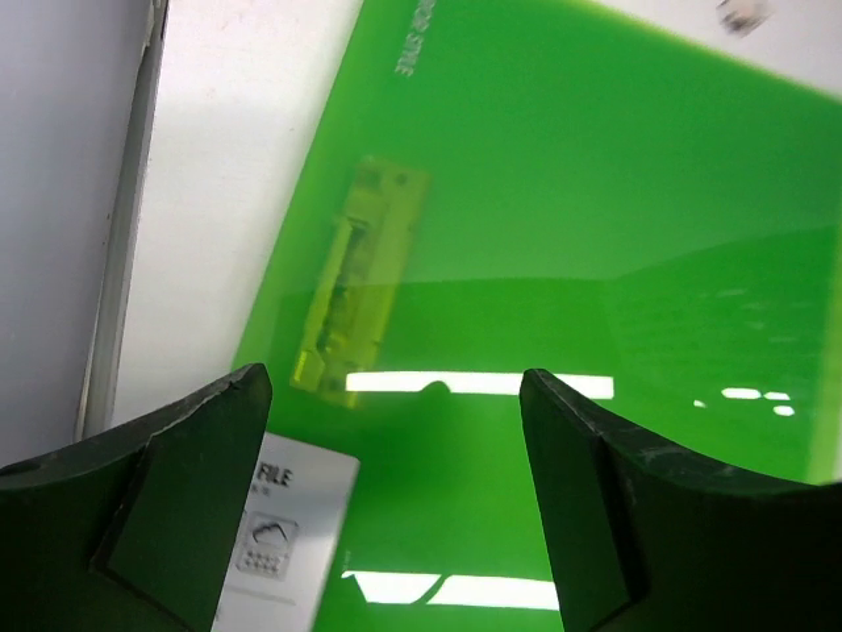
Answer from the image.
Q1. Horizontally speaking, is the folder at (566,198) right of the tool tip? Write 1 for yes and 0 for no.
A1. 1

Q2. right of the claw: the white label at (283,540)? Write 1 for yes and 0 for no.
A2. 0

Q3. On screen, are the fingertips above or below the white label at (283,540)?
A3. above

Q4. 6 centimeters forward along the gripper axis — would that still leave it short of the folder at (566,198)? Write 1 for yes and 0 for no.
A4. 1

